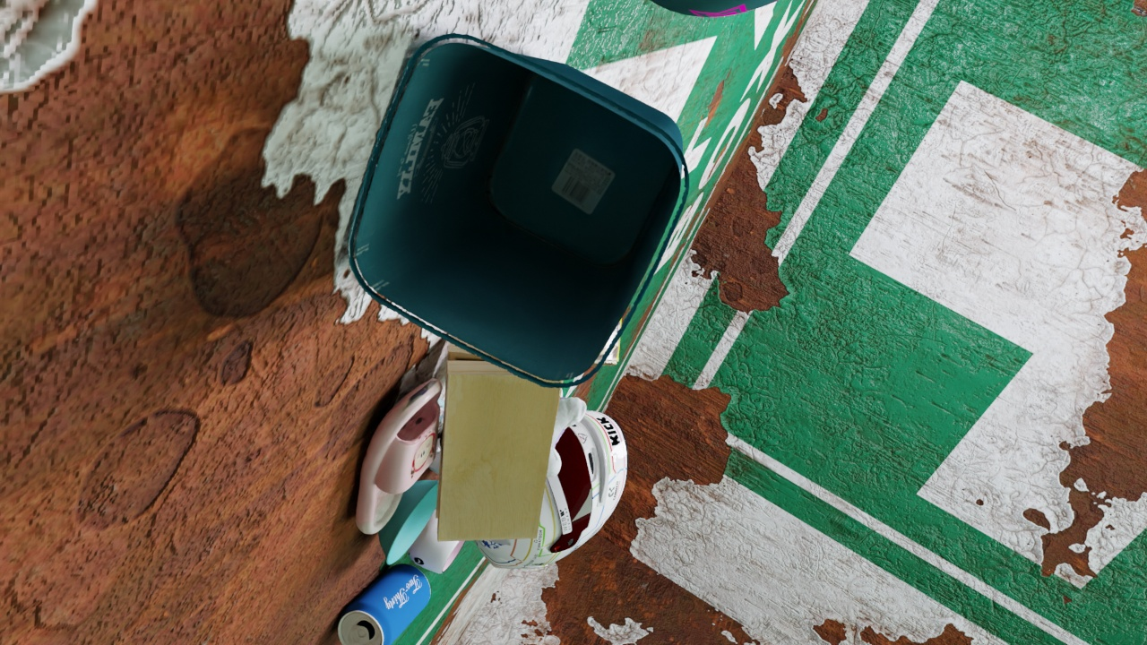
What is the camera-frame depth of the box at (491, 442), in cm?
93.3
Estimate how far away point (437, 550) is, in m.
1.221
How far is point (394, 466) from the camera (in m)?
0.860
